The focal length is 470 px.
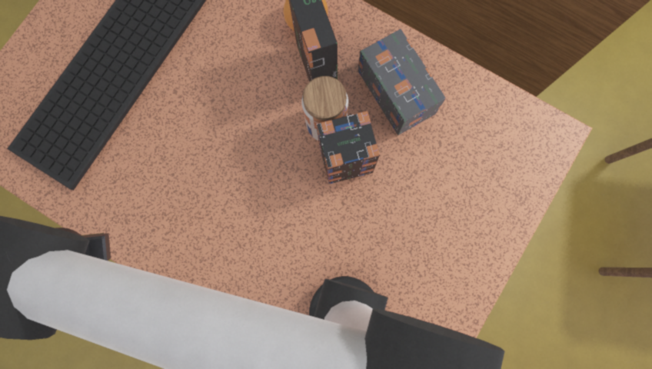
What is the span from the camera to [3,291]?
1.250 ft

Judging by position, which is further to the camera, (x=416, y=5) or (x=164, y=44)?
(x=416, y=5)

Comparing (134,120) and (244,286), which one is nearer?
(244,286)

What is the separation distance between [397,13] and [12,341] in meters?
1.634

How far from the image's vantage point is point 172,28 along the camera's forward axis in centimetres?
79.7

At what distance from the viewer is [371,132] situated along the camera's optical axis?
0.642 m

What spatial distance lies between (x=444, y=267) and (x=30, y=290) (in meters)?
0.554

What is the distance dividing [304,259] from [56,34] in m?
0.576

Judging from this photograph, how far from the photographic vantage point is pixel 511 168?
758 mm

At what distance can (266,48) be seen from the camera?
0.802 meters

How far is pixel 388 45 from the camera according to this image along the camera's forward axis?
0.715 metres

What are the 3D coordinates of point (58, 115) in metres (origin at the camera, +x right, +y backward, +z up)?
(-0.437, -0.773, 0.112)

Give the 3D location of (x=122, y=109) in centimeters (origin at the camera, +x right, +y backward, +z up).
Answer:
(-33.3, -77.5, 12.3)

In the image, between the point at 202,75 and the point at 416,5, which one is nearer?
the point at 202,75

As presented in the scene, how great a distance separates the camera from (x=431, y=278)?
73.2 centimetres

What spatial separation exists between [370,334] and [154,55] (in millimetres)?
666

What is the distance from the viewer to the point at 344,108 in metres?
0.661
